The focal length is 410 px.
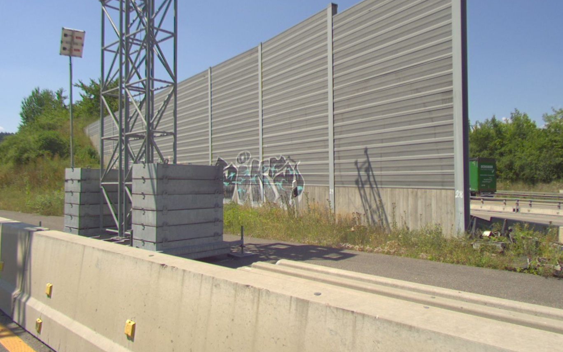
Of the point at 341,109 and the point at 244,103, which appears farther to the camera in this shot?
the point at 244,103

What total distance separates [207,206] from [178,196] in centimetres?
61

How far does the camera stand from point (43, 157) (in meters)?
31.9

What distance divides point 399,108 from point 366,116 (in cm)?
110

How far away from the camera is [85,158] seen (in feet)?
106

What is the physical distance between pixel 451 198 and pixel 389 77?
3.11m

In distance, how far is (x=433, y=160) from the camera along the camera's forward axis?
8652mm

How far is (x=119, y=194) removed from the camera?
7.72m

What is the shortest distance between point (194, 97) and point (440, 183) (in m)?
13.6

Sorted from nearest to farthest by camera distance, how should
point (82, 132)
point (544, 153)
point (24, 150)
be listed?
1. point (24, 150)
2. point (82, 132)
3. point (544, 153)

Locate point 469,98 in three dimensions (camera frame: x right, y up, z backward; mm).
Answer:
(3718, 1497, -8088)

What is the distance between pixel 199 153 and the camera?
1889cm

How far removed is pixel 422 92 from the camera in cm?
884

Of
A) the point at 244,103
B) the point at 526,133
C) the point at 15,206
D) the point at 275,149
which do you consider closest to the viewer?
the point at 275,149

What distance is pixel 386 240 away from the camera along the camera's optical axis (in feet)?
28.9

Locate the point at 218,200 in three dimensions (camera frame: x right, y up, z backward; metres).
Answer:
(-1.08, -0.41, -7.08)

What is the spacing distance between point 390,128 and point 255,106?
6685mm

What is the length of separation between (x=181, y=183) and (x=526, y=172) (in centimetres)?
4759

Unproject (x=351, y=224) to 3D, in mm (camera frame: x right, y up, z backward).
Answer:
(1757, -1175, -10305)

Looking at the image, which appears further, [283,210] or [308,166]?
[308,166]

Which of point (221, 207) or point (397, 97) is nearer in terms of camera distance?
point (221, 207)

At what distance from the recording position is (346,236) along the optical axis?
9247mm

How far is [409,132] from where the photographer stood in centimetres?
909
